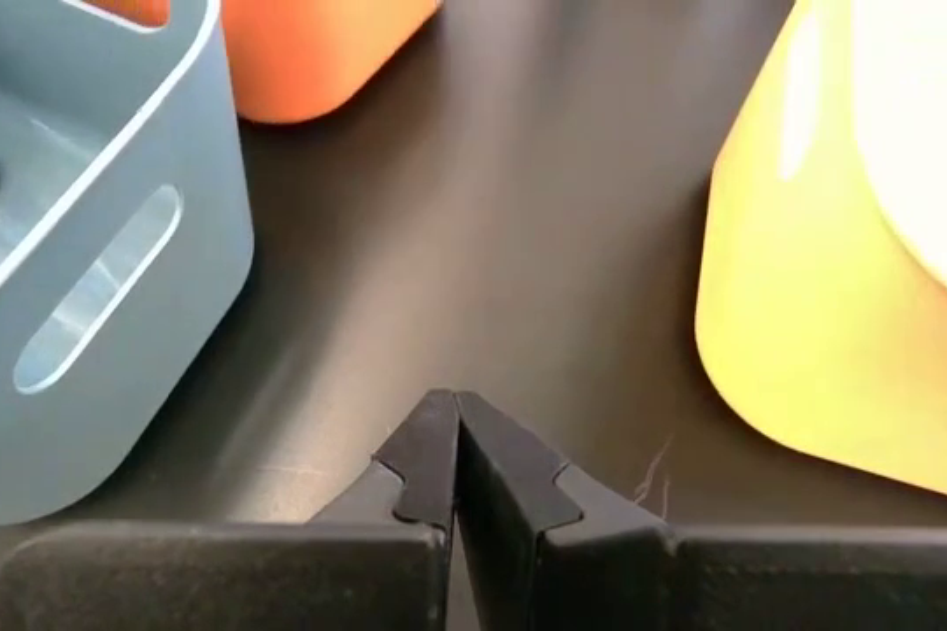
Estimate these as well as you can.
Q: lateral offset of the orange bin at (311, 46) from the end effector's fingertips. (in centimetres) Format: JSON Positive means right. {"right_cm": -4.7}
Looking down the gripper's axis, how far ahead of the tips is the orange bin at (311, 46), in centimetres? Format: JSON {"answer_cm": 16.0}
